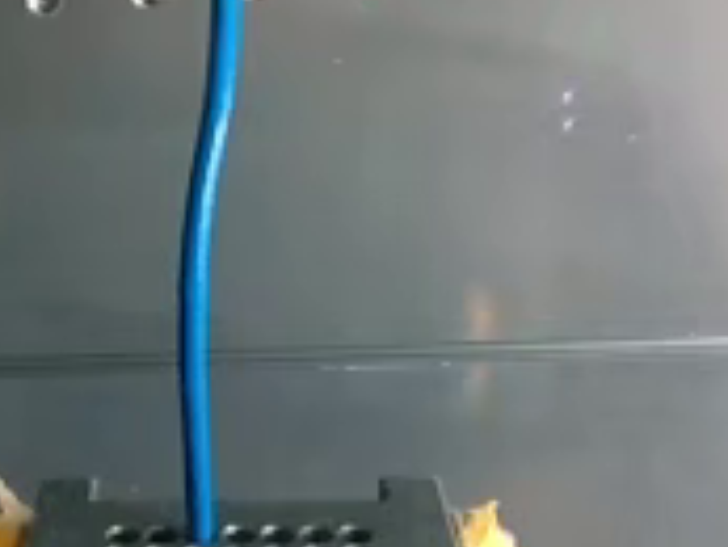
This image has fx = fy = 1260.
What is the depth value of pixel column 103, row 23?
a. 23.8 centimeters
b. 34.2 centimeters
a.
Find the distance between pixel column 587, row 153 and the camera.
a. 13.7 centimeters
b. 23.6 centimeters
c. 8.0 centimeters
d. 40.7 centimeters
b.
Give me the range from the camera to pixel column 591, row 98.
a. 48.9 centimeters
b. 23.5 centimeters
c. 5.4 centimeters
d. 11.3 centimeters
b.
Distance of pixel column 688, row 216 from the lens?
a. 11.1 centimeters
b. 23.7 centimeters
b.
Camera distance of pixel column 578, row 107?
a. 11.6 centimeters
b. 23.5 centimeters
b.
